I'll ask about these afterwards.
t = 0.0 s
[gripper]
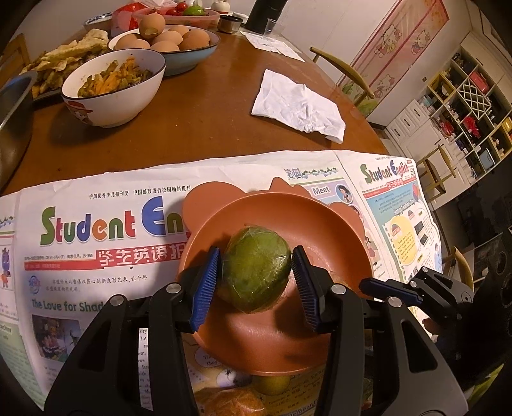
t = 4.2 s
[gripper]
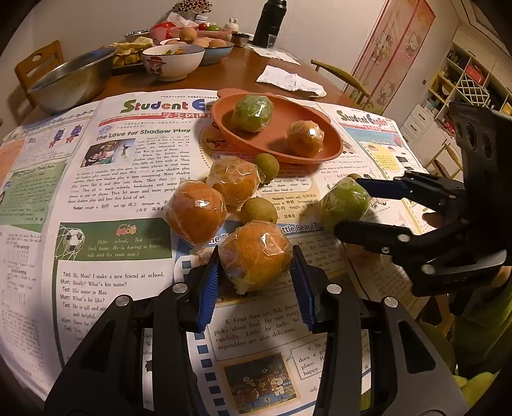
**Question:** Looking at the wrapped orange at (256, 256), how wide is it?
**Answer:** 0.038 metres

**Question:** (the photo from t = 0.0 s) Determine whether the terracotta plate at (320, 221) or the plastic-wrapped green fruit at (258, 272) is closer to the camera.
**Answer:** The plastic-wrapped green fruit

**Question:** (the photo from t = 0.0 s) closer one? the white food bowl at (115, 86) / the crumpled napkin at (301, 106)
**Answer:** The white food bowl

